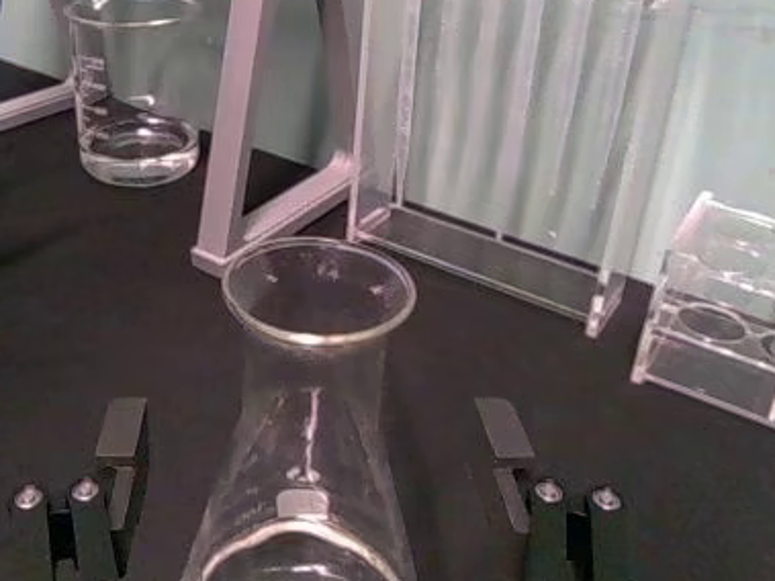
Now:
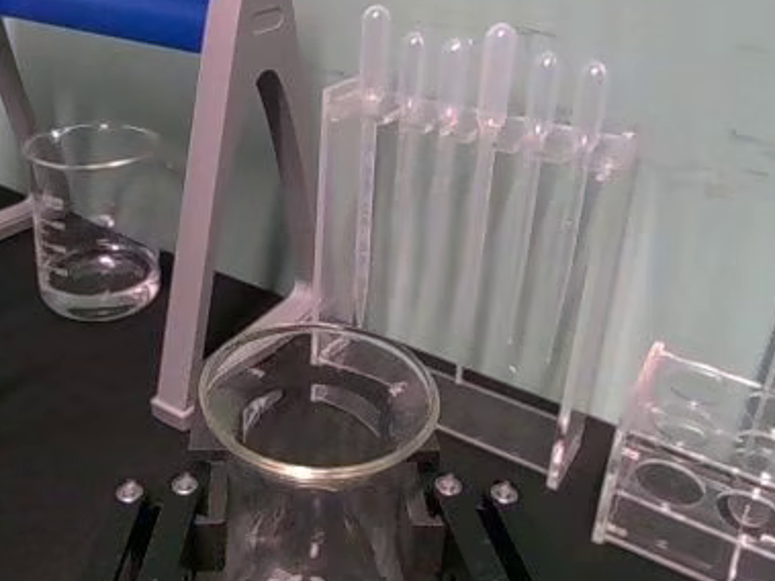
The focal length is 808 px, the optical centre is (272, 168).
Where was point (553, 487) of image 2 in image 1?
[592, 336]
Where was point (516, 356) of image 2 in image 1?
[558, 215]
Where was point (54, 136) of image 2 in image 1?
[94, 4]
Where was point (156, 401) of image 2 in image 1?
[196, 251]
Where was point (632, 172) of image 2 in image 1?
[688, 16]
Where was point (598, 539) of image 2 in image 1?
[637, 379]
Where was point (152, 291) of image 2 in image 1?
[190, 163]
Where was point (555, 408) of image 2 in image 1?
[595, 267]
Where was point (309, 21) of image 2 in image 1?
out of view
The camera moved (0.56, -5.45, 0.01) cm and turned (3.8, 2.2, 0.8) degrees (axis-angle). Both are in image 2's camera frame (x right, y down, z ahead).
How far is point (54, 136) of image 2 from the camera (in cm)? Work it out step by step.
In image 1: (94, 4)
Lens distortion: small
Without the rotation = (94, 4) rotated by (-3.8, -2.2, -0.8) degrees = (61, 61)
Parallax in y = 61 - 136 = -75 px
Pixels from centre = 61 - 168 = -107 px
Depth = (focal length · move down - pixels from centre · move ahead) / parallax = (808 · (-5.45) - (-107) · 0.01) / (-75) = (-4403.6 - (-1.07)) / (-75) = -4402.53 / (-75) = 58.7 cm
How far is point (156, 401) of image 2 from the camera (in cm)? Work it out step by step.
In image 1: (196, 251)
Lens distortion: small
Without the rotation = (196, 251) rotated by (-3.8, -2.2, -0.8) degrees = (165, 307)
Parallax in y = 307 - 401 = -94 px
Pixels from centre = 307 - 168 = 139 px
Depth = (focal length · move down - pixels from centre · move ahead) / parallax = (808 · (-5.45) - 139 · 0.01) / (-94) = (-4403.6 - 1.39) / (-94) = -4404.99 / (-94) = 46.9 cm
